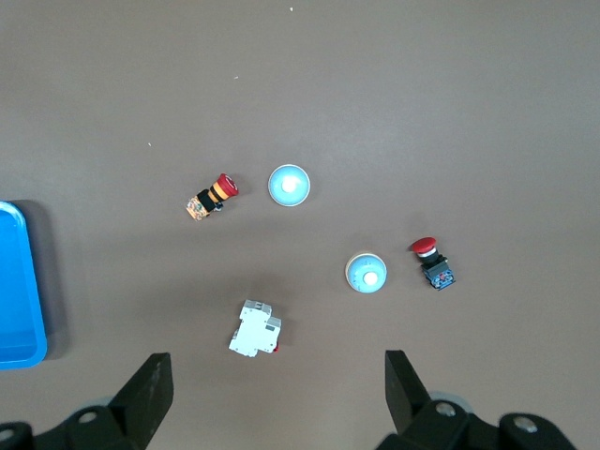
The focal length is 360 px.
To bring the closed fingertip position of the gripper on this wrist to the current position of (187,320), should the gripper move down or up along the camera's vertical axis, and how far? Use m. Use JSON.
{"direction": "down", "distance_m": 0.093}

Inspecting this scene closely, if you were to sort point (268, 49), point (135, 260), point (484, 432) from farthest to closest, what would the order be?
point (135, 260), point (268, 49), point (484, 432)

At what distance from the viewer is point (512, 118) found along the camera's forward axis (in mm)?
555

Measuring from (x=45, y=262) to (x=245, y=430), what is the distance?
1.412 ft

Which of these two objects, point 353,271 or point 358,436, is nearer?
point 353,271

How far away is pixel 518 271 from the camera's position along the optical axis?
58.7cm

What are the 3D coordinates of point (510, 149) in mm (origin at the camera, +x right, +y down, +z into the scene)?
(324, -120, 561)

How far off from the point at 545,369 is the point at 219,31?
29.85 inches

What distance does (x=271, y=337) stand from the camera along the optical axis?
559mm

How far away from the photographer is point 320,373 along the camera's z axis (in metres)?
0.60

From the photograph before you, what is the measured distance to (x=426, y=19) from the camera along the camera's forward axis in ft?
1.75

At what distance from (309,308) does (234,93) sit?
0.36m

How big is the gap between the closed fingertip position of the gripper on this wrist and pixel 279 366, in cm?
47.3

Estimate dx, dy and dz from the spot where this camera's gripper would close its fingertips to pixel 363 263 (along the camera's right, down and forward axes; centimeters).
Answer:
(10.4, -0.3, 39.2)

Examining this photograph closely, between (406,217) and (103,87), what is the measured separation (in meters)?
0.50

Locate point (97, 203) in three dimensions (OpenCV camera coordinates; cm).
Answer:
(-32.1, -3.5, 56.4)

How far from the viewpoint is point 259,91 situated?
546 mm

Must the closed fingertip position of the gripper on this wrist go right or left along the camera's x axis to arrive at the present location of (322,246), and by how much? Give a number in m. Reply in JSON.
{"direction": "right", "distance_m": 0.042}

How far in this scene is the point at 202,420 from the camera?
61.4 cm

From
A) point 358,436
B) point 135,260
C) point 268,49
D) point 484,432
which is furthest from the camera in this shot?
point 358,436

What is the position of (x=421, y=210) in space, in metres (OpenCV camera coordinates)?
(0.188, -0.025, 0.572)

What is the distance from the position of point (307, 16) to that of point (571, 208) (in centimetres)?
50.9

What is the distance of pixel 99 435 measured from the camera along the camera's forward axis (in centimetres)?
9.5

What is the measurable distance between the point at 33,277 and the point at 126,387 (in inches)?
21.65

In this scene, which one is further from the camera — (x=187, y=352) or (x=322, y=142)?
(x=187, y=352)

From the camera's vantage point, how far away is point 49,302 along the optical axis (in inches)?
22.98
